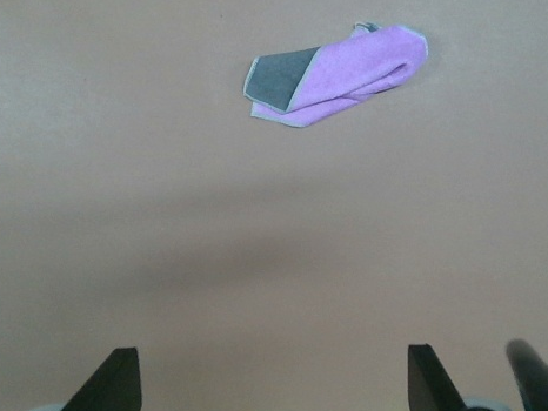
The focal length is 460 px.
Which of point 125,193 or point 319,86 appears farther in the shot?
point 125,193

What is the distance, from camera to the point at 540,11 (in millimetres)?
544

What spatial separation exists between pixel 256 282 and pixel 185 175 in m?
0.183

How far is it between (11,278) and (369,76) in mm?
594

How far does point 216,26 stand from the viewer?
59.4cm

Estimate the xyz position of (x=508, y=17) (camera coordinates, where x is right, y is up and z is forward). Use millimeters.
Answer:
(301, 242, 551)

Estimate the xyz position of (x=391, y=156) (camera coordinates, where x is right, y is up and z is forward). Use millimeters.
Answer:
(159, 66, 607)

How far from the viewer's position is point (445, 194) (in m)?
0.609

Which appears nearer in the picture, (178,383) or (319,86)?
(319,86)

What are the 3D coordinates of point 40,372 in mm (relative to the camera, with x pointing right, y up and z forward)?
(-359, -258, 735)

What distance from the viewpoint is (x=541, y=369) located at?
13.4 cm

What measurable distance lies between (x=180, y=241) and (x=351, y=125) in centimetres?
29.1

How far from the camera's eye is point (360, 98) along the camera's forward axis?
592mm

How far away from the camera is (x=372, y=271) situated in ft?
2.110

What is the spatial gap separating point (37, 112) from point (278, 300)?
42.8cm

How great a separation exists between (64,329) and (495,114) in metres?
0.697

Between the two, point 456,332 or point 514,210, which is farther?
point 456,332

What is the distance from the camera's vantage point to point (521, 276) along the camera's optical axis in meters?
0.621

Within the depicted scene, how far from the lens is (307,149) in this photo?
0.617m

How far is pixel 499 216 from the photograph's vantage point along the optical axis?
1.990ft

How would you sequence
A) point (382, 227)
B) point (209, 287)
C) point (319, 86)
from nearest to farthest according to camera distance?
point (319, 86) → point (382, 227) → point (209, 287)

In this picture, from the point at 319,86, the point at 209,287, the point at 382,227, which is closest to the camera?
the point at 319,86

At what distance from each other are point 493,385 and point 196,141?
0.560m
